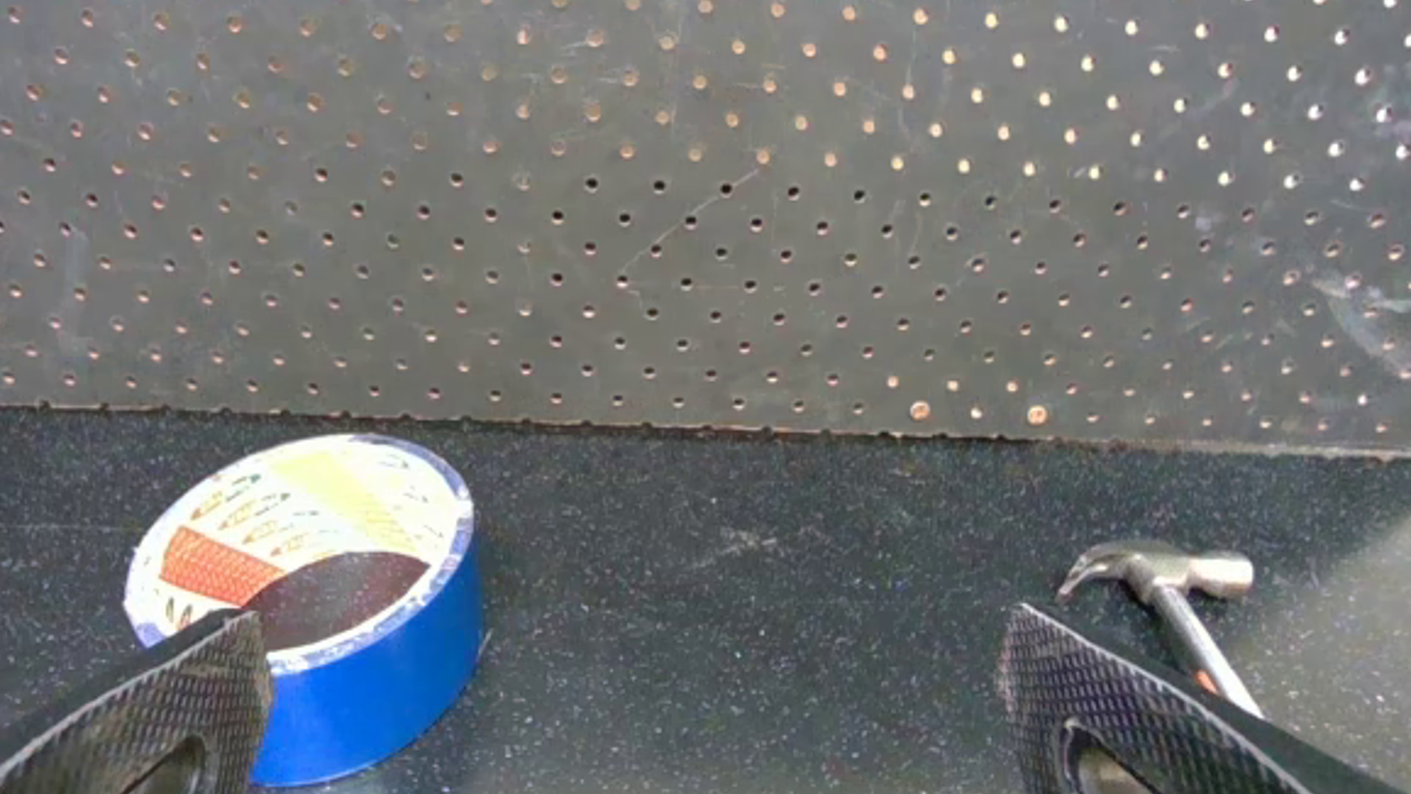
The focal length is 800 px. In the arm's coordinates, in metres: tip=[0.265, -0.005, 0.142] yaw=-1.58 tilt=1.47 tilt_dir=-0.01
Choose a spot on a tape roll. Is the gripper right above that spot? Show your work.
Tape roll: pixel (325, 587)
Where the gripper would land: below the image
Error right in the image ≈ -0.101 m
Error up in the image ≈ 0.115 m
Image right, in the arm's axes = (cos(yaw), sin(yaw)) = (cos(-1.58), sin(-1.58)) = (-0.009, -1.000)
Image up, in the arm's axes = (-sin(yaw), cos(yaw)) = (1.000, -0.009)
Move = error right × image right + error up × image up = -0.101 × (-0.009, -1.000) + 0.115 × (1.000, -0.009) = (0.116, 0.100) m
New position = tip + move = (0.265, -0.005) + (0.116, 0.100) = (0.381, 0.095) m
Length of the move = √(0.116² + 0.100²) = 0.153 m
Lined up (within 0.02 m)? 0.153 ≥ 0.02, so no
